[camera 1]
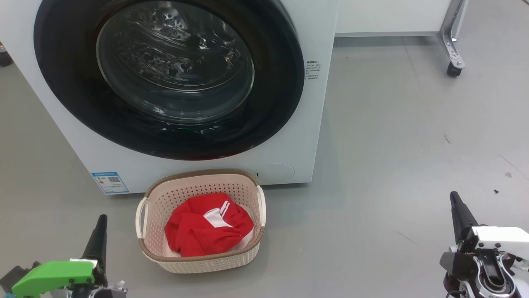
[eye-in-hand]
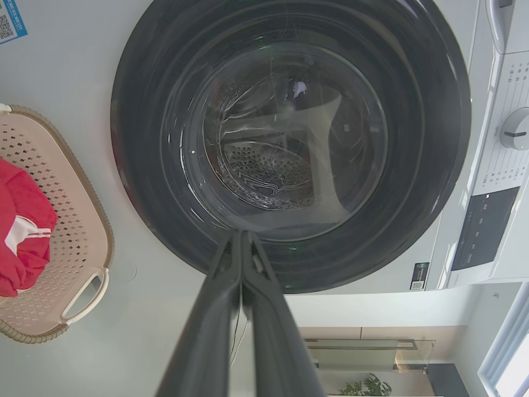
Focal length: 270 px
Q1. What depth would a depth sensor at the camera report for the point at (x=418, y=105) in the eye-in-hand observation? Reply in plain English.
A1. I'd say 31.9 cm.

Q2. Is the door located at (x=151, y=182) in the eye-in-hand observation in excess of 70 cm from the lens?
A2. no

